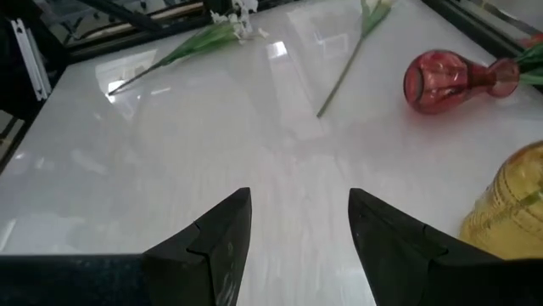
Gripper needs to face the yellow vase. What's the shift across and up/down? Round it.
Move 14 centimeters right and 5 centimeters down to align with the yellow vase.
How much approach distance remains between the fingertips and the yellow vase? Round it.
That'd be 6 centimeters.
